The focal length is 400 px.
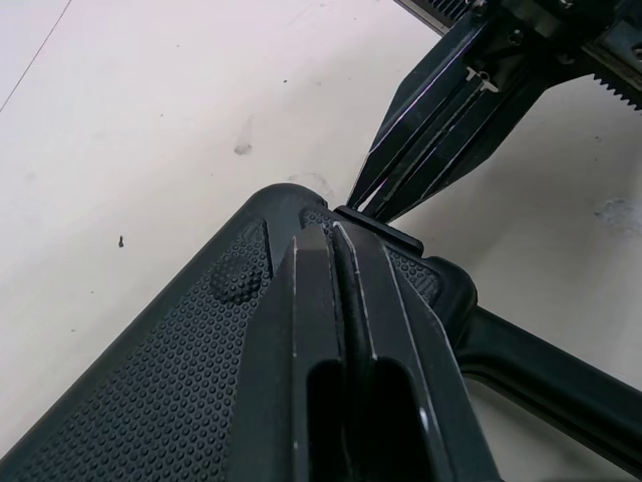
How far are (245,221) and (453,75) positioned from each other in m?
0.078

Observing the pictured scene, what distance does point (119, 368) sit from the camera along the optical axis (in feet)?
0.301

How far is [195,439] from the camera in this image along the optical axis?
0.268 feet

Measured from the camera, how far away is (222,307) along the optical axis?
9.7 cm

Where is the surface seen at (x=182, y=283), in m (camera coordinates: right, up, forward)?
(-0.037, -0.012, 0.107)

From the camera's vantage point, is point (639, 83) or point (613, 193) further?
point (613, 193)

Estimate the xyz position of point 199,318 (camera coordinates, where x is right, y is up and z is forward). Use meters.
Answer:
(-0.029, -0.019, 0.096)

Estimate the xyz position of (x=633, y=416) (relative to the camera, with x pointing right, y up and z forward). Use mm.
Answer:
(77, -43, 96)

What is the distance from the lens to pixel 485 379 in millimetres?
110

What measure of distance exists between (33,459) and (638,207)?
0.724 ft

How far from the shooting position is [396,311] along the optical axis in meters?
0.063

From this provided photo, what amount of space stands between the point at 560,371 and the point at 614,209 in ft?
0.327

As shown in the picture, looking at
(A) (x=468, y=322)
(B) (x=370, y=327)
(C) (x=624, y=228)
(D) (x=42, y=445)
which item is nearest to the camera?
(B) (x=370, y=327)

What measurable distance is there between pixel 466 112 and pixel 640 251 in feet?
0.324

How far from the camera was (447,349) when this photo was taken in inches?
2.38

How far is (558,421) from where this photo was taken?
0.337 ft

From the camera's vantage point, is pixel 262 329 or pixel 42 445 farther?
pixel 42 445

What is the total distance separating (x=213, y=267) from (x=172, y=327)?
0.064 feet

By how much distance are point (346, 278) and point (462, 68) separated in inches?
3.43

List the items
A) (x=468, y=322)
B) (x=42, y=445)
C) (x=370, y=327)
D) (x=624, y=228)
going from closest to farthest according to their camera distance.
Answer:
1. (x=370, y=327)
2. (x=42, y=445)
3. (x=468, y=322)
4. (x=624, y=228)

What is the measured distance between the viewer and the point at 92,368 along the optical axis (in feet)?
0.320

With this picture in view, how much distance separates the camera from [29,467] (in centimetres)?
8.1

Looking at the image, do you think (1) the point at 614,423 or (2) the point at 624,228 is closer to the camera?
(1) the point at 614,423
